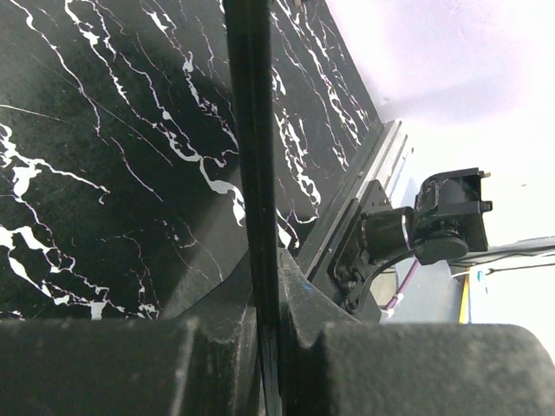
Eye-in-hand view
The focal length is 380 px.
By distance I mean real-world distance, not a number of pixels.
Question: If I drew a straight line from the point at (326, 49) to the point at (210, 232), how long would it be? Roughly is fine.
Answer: Straight-line distance, the point at (326, 49) to the point at (210, 232): 35 centimetres.

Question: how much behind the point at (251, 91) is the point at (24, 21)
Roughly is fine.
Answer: From the camera, the point at (24, 21) is more distant than the point at (251, 91) by 17 centimetres.

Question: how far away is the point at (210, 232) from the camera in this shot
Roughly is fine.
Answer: The range from the camera to the point at (210, 232) is 29 centimetres.

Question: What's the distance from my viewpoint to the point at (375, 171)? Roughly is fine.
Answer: The point at (375, 171) has a depth from the camera of 56 centimetres.

